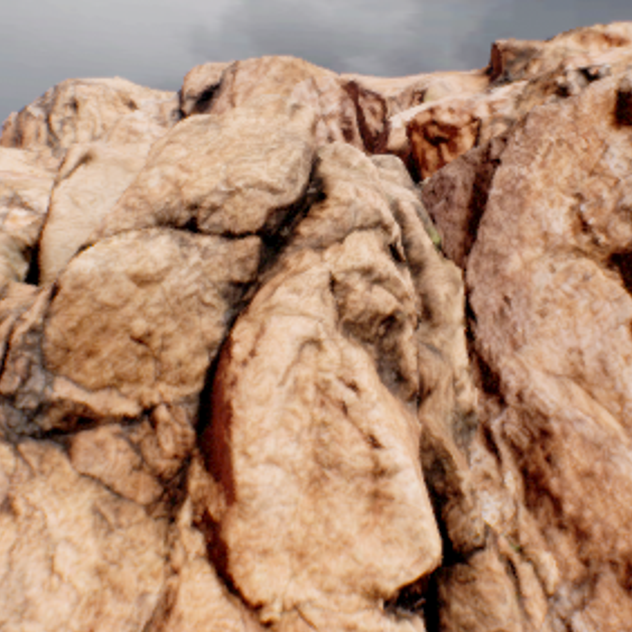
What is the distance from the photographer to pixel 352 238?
8054 mm

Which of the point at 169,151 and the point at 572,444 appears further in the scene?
the point at 169,151

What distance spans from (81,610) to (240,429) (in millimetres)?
2054

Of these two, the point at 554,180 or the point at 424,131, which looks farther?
the point at 424,131

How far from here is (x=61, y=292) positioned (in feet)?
28.7

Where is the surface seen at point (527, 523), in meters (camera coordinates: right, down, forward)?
(2.36, 2.18, 8.31)

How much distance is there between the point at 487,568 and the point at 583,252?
12.6 feet

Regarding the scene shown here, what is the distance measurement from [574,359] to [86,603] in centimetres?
561

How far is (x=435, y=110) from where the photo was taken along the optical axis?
68524 millimetres

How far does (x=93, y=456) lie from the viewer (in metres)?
8.70

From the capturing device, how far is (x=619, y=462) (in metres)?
7.86

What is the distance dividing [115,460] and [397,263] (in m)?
3.82

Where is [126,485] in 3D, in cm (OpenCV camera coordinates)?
(-200, 171, 854)

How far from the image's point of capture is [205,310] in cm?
853

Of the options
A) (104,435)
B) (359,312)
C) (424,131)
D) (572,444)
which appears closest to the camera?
(359,312)

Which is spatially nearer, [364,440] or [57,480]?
[364,440]

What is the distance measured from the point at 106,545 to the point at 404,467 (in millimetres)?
3072

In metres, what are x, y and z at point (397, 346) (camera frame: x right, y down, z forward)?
(0.89, 0.26, 7.73)

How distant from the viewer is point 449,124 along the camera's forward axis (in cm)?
6774

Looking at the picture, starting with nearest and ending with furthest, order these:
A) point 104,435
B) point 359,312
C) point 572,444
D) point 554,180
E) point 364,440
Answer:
point 364,440 < point 359,312 < point 572,444 < point 104,435 < point 554,180

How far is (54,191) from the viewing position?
37.7 feet

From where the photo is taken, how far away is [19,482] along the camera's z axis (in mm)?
8110

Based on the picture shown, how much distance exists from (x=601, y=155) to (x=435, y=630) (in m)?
6.03
